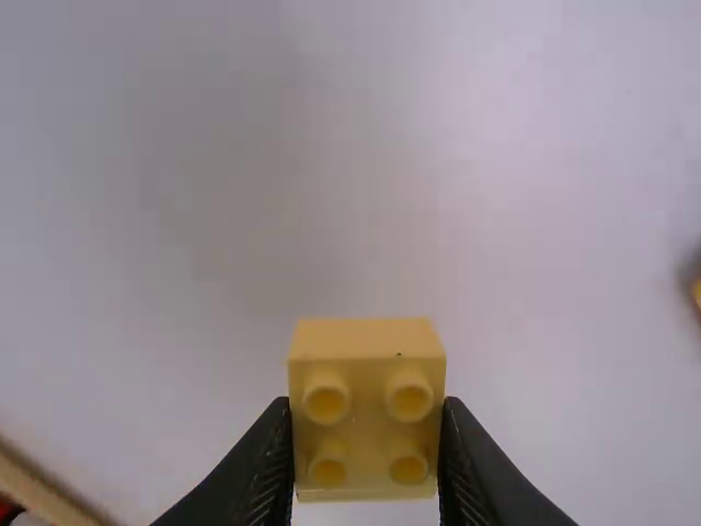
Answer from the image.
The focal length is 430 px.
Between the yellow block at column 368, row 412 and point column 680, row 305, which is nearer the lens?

The yellow block at column 368, row 412 is the nearer one.

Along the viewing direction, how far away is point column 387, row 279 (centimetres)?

Roughly 16.4 cm from the viewpoint.

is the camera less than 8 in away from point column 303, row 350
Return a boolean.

True

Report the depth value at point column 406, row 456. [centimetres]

About 8.6 cm from the camera.

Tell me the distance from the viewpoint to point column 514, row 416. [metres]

Looks like 0.189 m.

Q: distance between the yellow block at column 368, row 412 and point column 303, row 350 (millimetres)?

The distance is about 18 mm.

